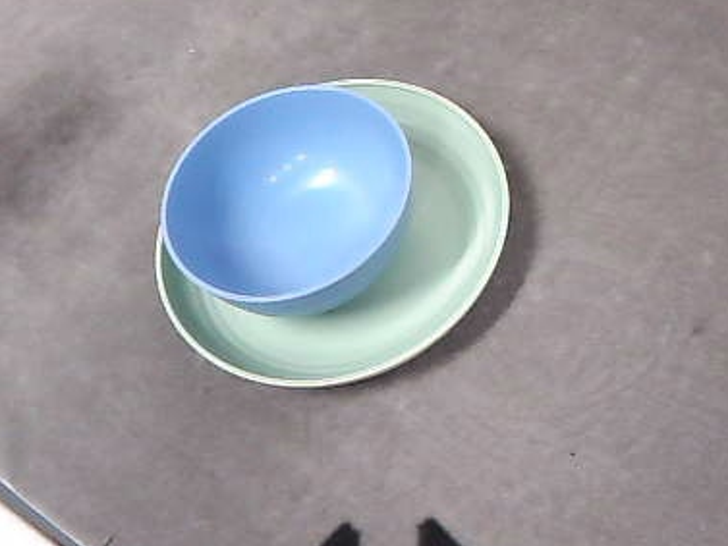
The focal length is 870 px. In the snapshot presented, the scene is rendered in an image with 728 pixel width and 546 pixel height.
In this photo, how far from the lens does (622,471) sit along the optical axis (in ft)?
1.284

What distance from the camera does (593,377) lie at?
0.418 metres

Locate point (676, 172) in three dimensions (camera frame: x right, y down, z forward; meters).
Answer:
(0.166, -0.053, 0.466)

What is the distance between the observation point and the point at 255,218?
497mm

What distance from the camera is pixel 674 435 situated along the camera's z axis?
394mm

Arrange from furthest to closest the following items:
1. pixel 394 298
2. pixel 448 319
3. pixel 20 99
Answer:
pixel 20 99, pixel 394 298, pixel 448 319

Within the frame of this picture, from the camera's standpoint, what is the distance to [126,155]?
1.866ft

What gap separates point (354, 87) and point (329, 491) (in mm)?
247

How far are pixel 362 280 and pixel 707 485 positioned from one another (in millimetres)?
187

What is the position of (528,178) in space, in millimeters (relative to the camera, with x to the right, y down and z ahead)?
(91, -52, 487)

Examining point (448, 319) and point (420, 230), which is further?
point (420, 230)

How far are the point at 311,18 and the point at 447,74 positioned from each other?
0.110 m

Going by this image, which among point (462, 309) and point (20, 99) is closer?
point (462, 309)

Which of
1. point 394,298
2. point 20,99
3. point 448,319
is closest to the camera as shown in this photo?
point 448,319

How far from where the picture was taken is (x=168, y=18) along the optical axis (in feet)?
2.052

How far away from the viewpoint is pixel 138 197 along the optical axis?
54.8 centimetres

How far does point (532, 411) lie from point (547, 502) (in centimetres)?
4.5

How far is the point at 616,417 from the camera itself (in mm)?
405

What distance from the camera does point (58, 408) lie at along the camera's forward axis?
18.97 inches

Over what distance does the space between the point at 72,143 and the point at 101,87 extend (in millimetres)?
47

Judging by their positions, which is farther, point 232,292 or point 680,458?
point 232,292

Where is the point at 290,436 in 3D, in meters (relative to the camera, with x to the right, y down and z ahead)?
(-0.038, 0.084, 0.440)

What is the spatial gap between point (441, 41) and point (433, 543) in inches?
18.85
